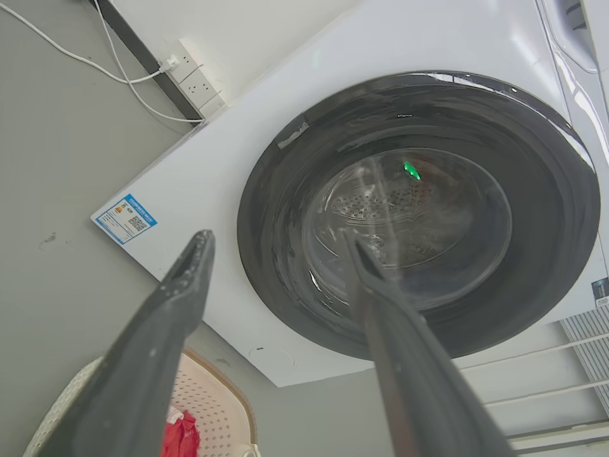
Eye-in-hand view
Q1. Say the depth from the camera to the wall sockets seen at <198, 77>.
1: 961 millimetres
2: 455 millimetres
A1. 1

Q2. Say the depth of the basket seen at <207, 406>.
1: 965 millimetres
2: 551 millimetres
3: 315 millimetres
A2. 2

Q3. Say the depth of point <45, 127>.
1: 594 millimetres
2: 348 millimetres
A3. 1

